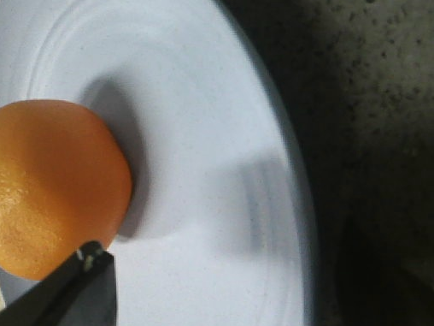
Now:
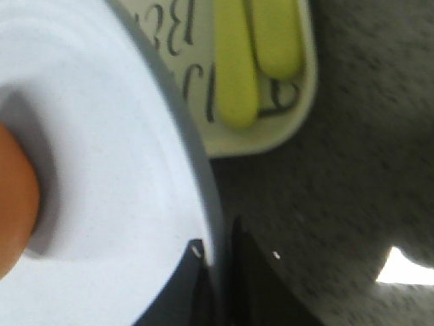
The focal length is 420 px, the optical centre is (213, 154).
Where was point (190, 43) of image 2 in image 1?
out of view
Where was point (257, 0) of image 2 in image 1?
out of view
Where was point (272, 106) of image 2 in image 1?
out of view
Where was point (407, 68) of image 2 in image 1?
out of view
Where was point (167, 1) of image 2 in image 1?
out of view
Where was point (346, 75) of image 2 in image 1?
out of view
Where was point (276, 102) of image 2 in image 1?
out of view
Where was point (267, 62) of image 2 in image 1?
out of view
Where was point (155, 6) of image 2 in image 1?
out of view
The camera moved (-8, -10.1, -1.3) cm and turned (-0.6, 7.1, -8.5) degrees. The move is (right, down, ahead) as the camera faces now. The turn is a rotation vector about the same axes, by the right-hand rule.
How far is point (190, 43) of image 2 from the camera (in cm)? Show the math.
In image 1: out of view, so can't triangulate
Estimated depth ≈ 21.3 cm
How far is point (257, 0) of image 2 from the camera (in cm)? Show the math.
In image 1: out of view, so can't triangulate
Estimated depth ≈ 18.5 cm
